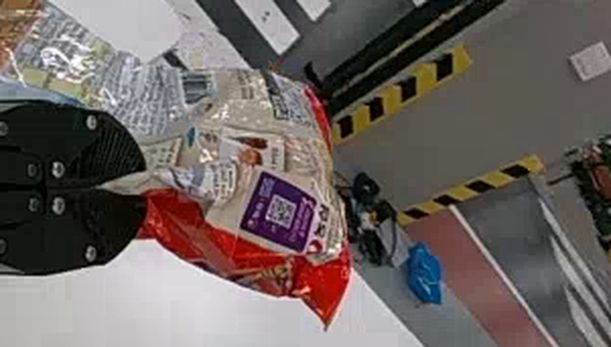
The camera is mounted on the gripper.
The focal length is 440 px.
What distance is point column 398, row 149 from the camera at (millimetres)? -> ~2305 millimetres
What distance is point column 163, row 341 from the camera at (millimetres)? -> ~388 millimetres
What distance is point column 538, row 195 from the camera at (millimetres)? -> ~6696 millimetres
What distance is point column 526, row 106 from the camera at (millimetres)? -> ~2021 millimetres
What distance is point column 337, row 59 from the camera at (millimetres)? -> ~3036 millimetres
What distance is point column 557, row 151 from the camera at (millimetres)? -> ~2090 millimetres
